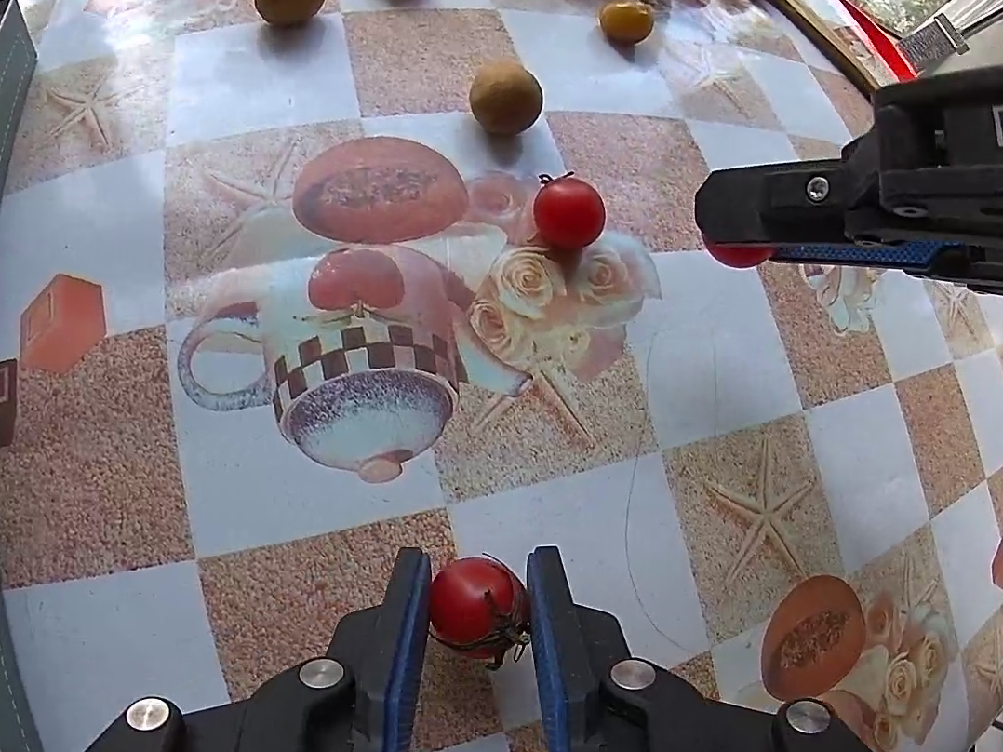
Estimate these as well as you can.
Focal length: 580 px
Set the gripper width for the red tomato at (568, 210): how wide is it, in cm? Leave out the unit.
2.2

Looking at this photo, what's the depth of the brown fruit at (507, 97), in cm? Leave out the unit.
16.1

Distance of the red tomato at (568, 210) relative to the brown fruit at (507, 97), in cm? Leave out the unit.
4.4

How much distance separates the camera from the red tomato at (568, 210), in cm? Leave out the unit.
15.9

